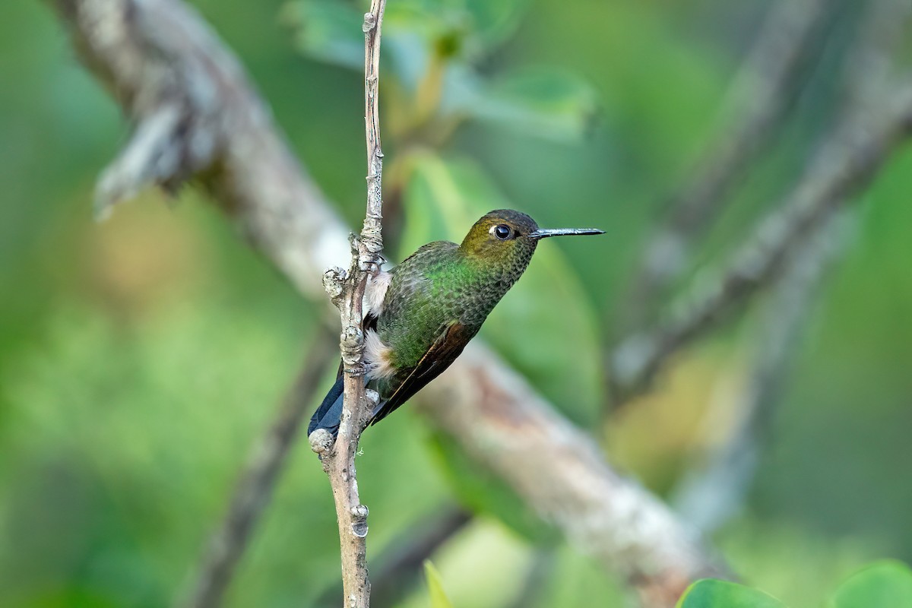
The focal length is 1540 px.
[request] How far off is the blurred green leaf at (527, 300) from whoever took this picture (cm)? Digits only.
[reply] 42.3
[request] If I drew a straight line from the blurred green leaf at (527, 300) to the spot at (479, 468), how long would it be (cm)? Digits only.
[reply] 5.0
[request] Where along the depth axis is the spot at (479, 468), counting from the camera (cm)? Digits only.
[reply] 40.3
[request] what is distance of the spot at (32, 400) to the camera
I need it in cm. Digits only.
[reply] 50.0
